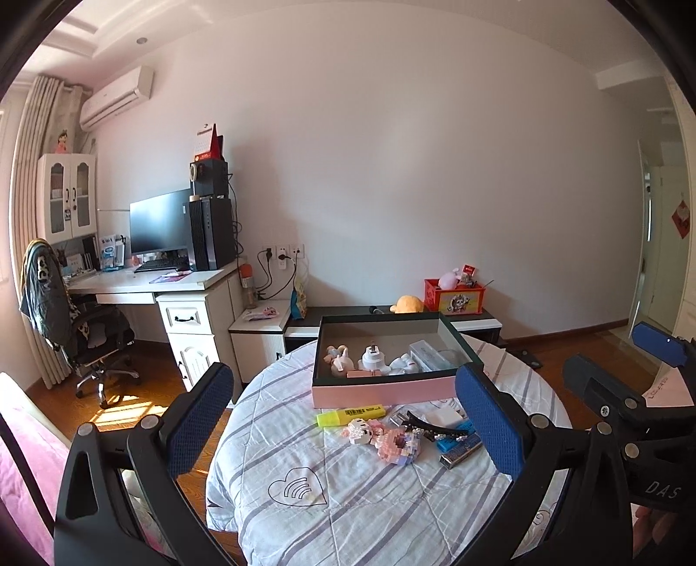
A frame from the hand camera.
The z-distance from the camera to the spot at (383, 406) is 15.3in.
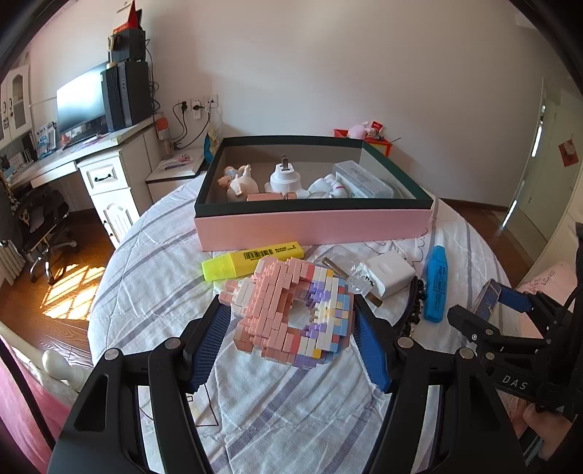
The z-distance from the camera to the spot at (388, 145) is 46.1in.
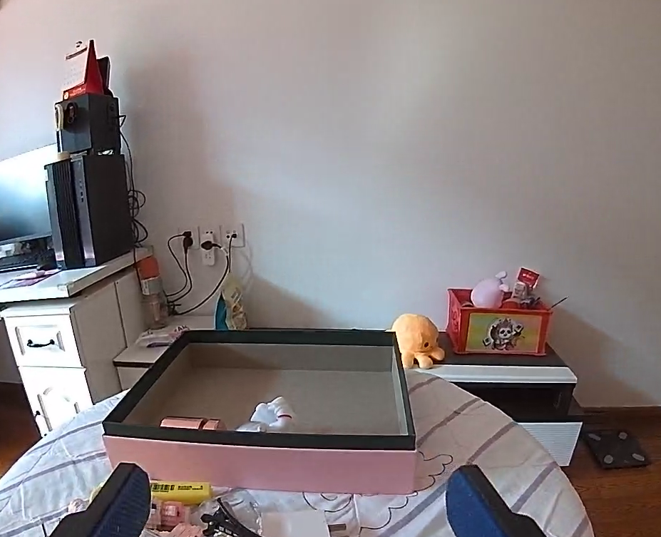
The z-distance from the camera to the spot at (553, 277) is 58.5in.
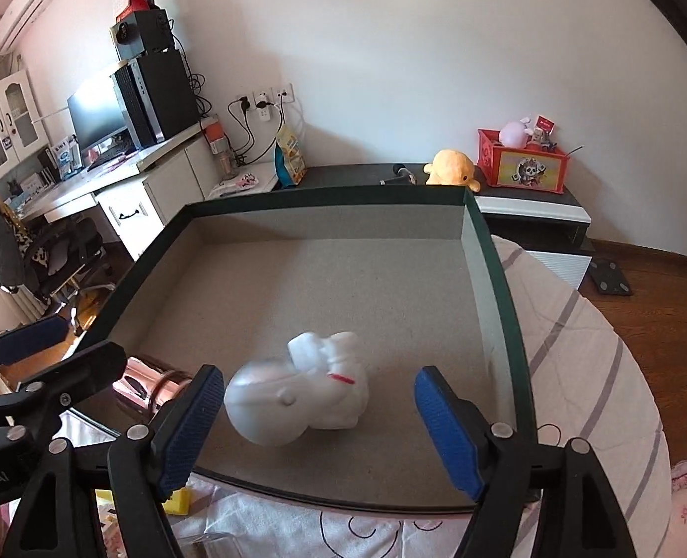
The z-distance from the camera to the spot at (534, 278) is 8.7in.
